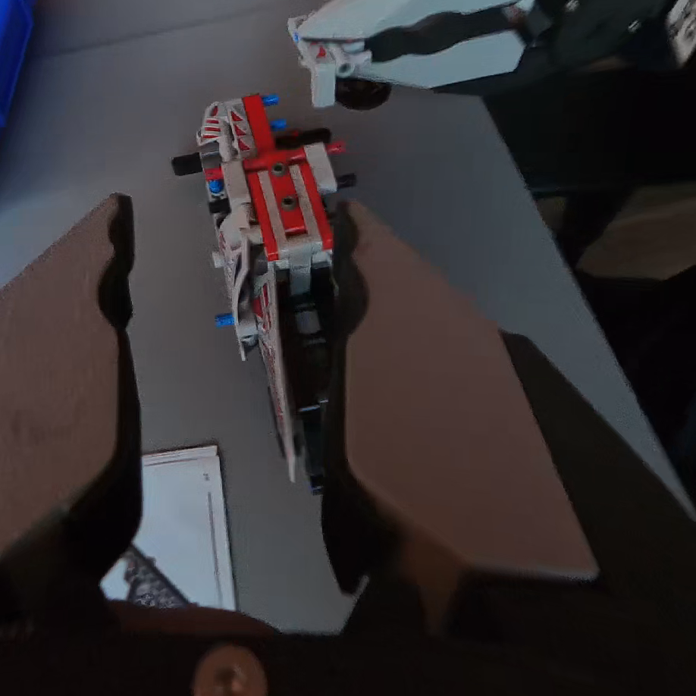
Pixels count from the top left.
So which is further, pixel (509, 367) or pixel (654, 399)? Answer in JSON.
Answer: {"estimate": "pixel (654, 399)"}
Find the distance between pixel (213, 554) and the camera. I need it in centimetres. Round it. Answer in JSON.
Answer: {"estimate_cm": 27}
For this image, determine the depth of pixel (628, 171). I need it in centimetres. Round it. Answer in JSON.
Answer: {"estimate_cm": 44}
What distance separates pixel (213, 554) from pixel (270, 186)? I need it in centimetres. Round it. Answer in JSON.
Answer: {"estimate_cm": 16}
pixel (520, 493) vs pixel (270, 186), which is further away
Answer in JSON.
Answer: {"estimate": "pixel (270, 186)"}
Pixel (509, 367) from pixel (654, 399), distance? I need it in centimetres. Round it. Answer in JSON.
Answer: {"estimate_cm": 33}
